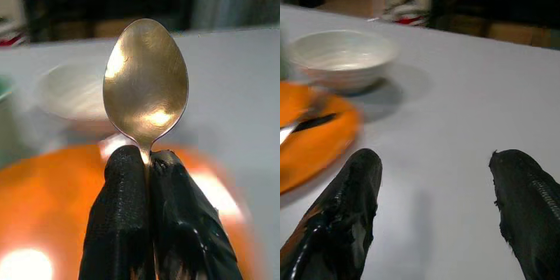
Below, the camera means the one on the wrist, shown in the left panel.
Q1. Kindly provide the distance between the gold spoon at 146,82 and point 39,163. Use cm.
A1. 17.1 centimeters.

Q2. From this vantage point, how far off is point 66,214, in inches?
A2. 7.9 inches.

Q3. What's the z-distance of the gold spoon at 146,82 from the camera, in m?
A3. 0.114 meters.

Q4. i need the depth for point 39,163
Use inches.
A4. 9.4 inches.

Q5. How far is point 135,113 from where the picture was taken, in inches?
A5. 4.5 inches.

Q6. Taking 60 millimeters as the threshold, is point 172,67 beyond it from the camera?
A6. Yes.

